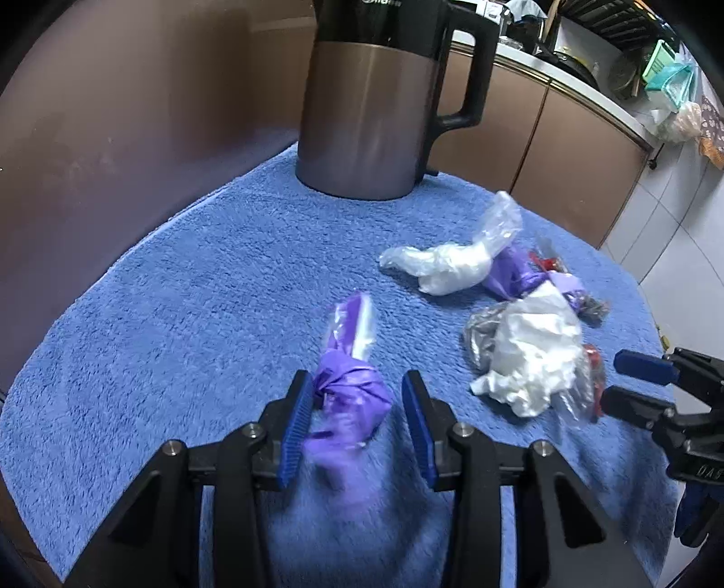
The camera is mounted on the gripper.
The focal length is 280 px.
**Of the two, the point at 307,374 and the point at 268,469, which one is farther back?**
It's the point at 307,374.

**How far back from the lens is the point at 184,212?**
Roughly 23.5 centimetres from the viewpoint.

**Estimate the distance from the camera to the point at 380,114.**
Maybe 21.6 centimetres.

